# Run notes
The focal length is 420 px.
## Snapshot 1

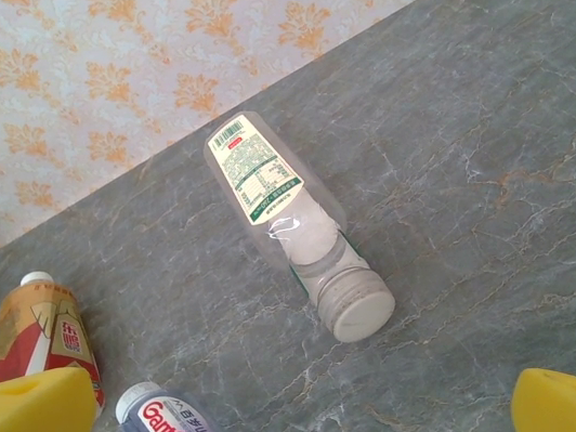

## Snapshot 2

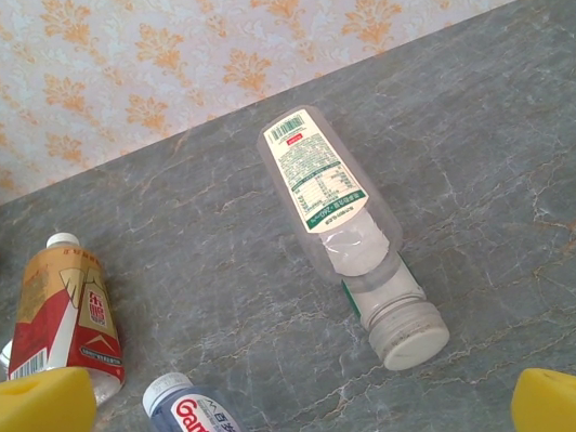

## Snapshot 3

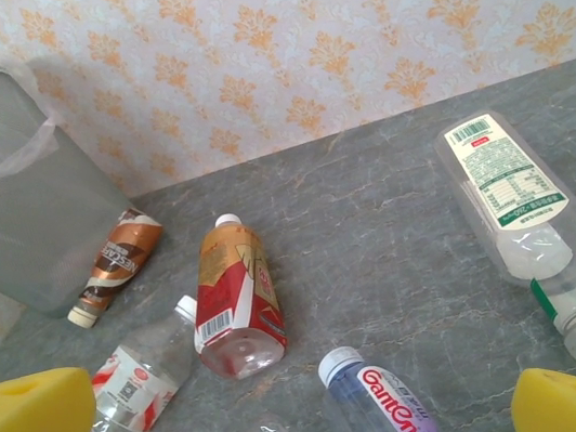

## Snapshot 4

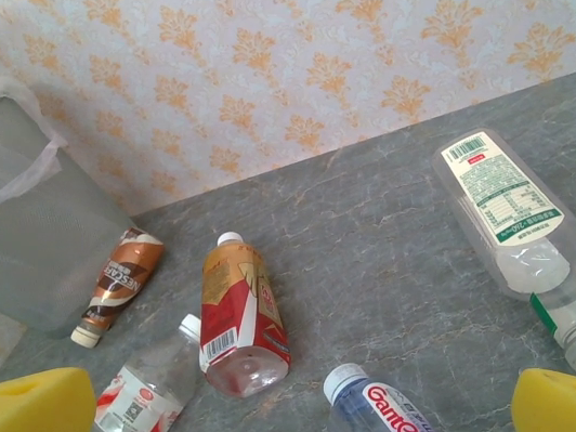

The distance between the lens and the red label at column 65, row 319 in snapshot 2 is 31.9 cm.
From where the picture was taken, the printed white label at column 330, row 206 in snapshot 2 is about 26.0 cm away.
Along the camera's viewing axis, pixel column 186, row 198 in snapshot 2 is 44.7 cm out.
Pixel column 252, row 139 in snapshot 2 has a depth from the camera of 45.6 cm.
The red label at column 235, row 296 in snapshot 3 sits 34.7 cm from the camera.
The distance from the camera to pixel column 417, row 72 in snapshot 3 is 48.1 cm.
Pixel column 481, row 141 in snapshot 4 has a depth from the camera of 33.0 cm.
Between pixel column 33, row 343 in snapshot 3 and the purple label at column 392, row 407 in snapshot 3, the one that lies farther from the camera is pixel column 33, row 343 in snapshot 3.
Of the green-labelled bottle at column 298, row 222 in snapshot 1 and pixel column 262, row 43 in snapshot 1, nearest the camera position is the green-labelled bottle at column 298, row 222 in snapshot 1.
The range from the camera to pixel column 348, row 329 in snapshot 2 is 27.5 cm.
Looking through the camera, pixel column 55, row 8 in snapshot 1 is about 42.3 cm away.
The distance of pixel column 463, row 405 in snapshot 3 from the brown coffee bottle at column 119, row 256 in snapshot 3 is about 45.0 cm.
